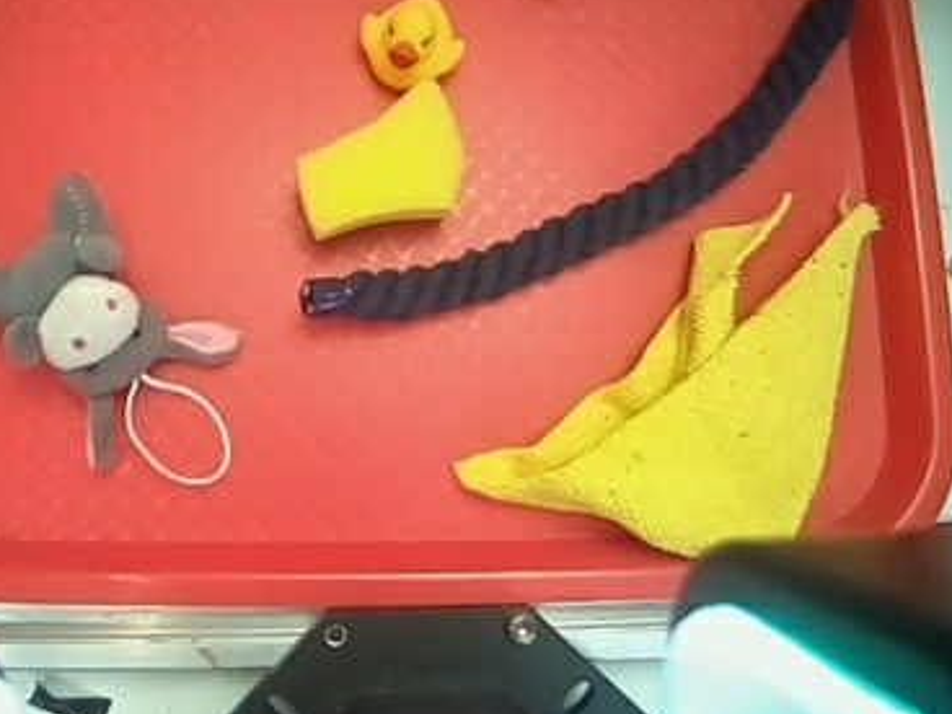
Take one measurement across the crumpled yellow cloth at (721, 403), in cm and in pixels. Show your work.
True size: about 7.6 cm
Edges: (655, 333), (811, 498)
Size in pixels = sqrt((811 - 655)^2 + (498 - 333)^2) = 227 px
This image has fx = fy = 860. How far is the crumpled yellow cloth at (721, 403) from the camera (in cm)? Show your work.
Depth = focal length * true size / size in pixels = 860 * 7.6 / 227 = 28.8 cm
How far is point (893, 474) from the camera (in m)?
0.296
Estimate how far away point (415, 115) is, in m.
0.276
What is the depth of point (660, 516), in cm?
27.8
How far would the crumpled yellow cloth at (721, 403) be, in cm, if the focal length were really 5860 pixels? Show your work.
Depth = focal length * true size / size in pixels = 5860 * 7.6 / 227 = 196.2 cm
